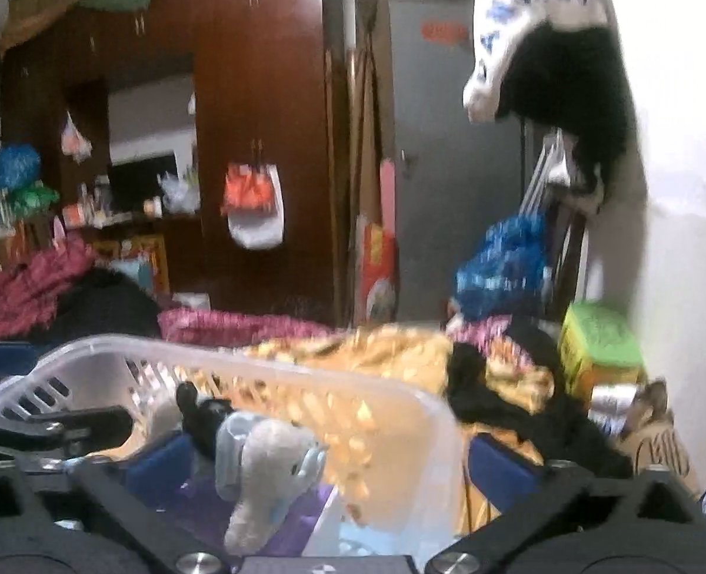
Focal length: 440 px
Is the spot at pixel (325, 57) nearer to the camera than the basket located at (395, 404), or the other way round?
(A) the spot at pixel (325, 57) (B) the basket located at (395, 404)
B
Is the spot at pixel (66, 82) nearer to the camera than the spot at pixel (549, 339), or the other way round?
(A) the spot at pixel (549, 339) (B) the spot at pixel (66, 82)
A
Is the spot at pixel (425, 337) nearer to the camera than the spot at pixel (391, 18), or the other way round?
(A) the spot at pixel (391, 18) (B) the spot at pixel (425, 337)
B
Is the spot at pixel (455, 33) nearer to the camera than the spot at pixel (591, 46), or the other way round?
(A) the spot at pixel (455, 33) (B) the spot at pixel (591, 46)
B
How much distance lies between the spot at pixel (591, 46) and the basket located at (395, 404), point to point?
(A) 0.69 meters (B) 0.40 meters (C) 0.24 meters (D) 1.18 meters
D
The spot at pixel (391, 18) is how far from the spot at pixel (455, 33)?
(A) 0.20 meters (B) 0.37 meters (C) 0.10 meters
B
